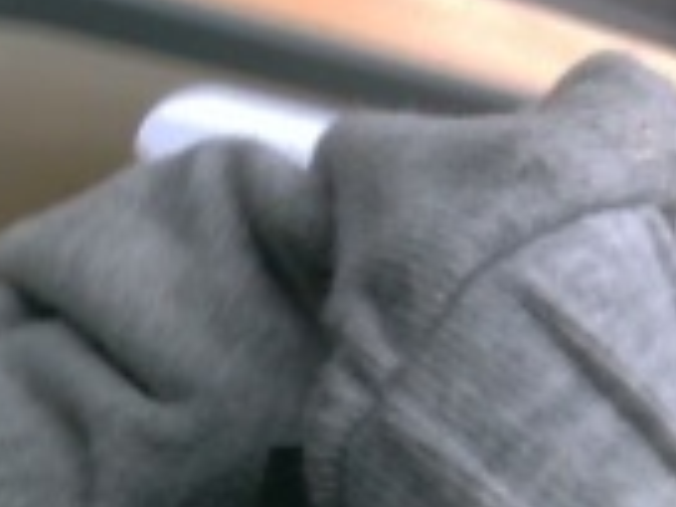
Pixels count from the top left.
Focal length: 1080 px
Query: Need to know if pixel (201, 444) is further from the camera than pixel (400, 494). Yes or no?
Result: Yes.
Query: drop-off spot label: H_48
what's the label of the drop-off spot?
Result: it's H_48
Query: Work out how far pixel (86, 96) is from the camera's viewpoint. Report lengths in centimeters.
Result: 18.3
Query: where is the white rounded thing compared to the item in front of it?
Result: the white rounded thing is behind the grey fabric, partly hidden by it.
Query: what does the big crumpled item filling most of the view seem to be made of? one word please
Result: fabric
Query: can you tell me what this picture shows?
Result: it's a blurry close-up of bunched-up grey fabric with a white rounded object poking out behind it.
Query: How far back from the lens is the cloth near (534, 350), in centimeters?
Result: 7.5
